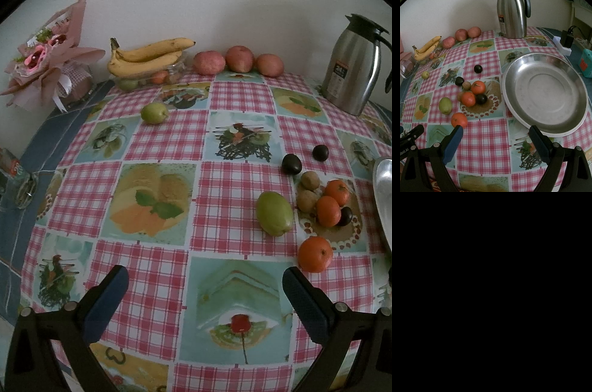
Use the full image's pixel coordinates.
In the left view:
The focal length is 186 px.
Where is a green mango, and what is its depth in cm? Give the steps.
Location: (275, 213)
Edge pixels: (265, 191), (283, 235)
Apparent size = √((283 − 265)² + (235 − 191)²) = 48 px
Real size ≈ 5.0 cm
Distance from the camera = focal length × real size / apparent size = 186 × 5.0 / 48 = 19.4 cm
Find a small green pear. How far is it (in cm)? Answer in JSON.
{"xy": [154, 113], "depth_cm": 26.3}
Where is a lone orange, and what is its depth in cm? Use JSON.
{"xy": [315, 254], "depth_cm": 15.6}
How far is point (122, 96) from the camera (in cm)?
35.4
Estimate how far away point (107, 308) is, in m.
0.07
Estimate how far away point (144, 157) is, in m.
0.26
